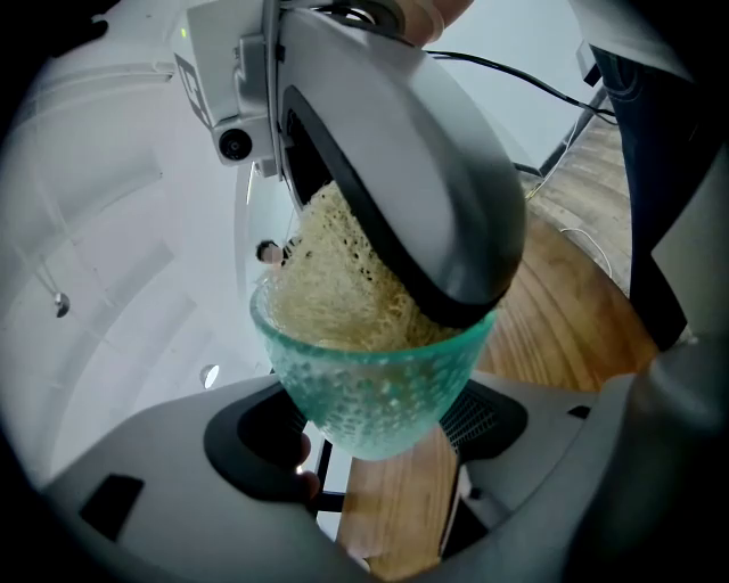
Is the camera closer to the spot at pixel (223, 171) than to the spot at pixel (244, 326)? (Y/N)

Y

Which is more close to camera, the spot at pixel (515, 359) or the spot at pixel (515, 297)?

The spot at pixel (515, 359)

Does the spot at pixel (271, 208) appear closer to the camera than the spot at pixel (218, 305) in this picture? (Y/N)

N

What's the z-distance of the spot at pixel (213, 286) from the camera (meters)?

2.33 m

How far apart are the spot at pixel (218, 305) and the spot at pixel (213, 286) in real space, point to point (meters)?

0.58 m

From the spot at pixel (271, 208), how far is the spot at pixel (223, 171) (meters)?

2.27 m

